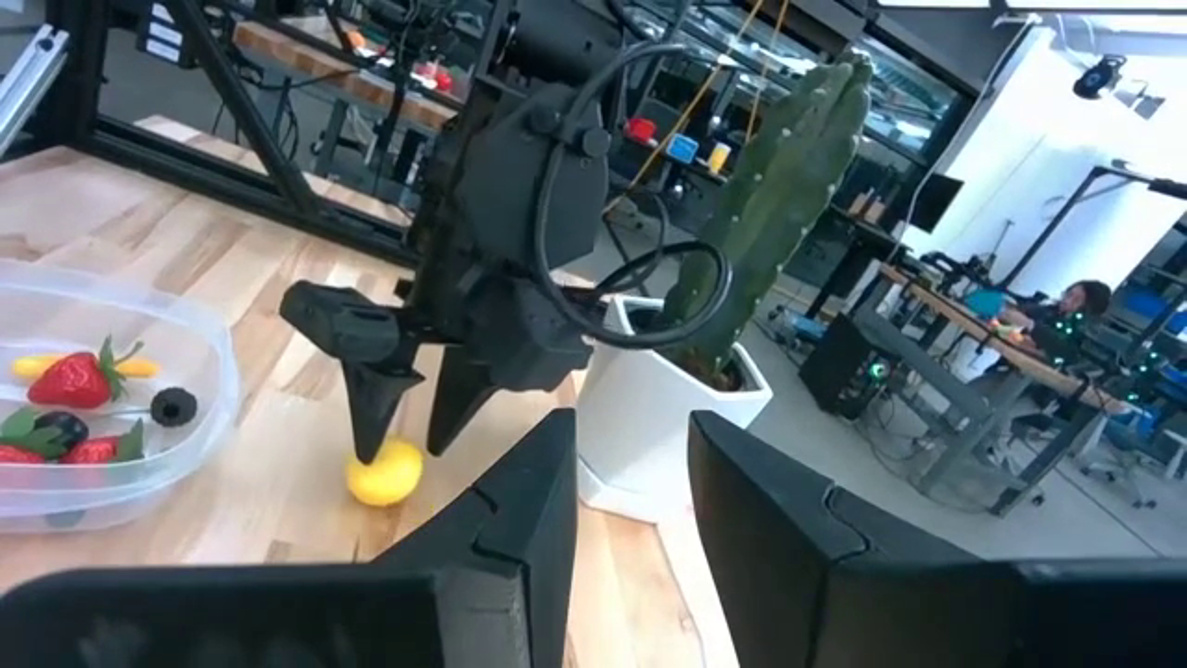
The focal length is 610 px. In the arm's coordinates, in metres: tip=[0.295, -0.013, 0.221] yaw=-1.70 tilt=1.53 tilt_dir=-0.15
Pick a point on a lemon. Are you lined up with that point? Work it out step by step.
Lemon: at (384, 475)
Where the gripper would land, going straight down: below the picture
Offset right in the picture ≈ -0.052 m
Offset up in the picture ≈ 0.202 m
Picture right, in the arm's axes = (cos(yaw), sin(yaw)) = (cos(-1.70), sin(-1.70)) = (-0.129, -0.992)
Picture up, in the arm's axes = (-sin(yaw), cos(yaw)) = (0.992, -0.129)
Move = offset right * picture right + offset up * picture up = -0.052 * (-0.129, -0.992) + 0.202 * (0.992, -0.129) = (0.207, 0.026) m
Goal = tip + move = (0.295, -0.013) + (0.207, 0.026) = (0.502, 0.013) m
Distance to move = sqrt(0.207^2 + 0.026^2) = 0.209 m
Lined up (within 0.02 m)? 0.209 >= 0.02, so no
